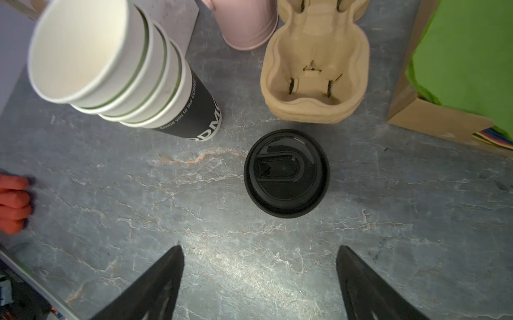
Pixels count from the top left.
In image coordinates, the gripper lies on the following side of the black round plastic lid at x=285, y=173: left.
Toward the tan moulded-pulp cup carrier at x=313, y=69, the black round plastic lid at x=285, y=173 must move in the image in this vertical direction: up.
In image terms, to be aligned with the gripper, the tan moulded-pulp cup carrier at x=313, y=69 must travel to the left.
